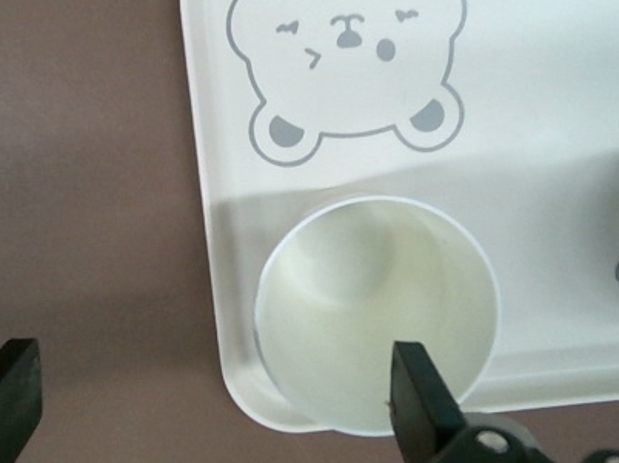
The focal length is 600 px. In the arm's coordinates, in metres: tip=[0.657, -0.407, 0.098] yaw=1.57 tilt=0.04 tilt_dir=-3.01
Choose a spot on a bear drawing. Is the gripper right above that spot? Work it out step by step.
Bear drawing: pixel (351, 46)
Going straight down, the gripper lands at: (231, 277)
Offset right in the picture ≈ 0.054 m
Offset up in the picture ≈ 0.101 m
Picture right, in the arm's axes = (cos(yaw), sin(yaw)) = (cos(1.57), sin(1.57)) = (0.001, 1.000)
Picture up, in the arm's axes = (-sin(yaw), cos(yaw)) = (-1.000, 0.001)
Move = offset right · picture right + offset up · picture up = 0.054 · (0.001, 1.000) + 0.101 · (-1.000, 0.001) = (-0.101, 0.054) m
Goal = tip + move = (0.657, -0.407) + (-0.101, 0.054) = (0.556, -0.353) m
Distance to move = √((-0.101)² + 0.054²) = 0.115 m
Lined up (within 0.02 m)? 0.115 ≥ 0.02, so no
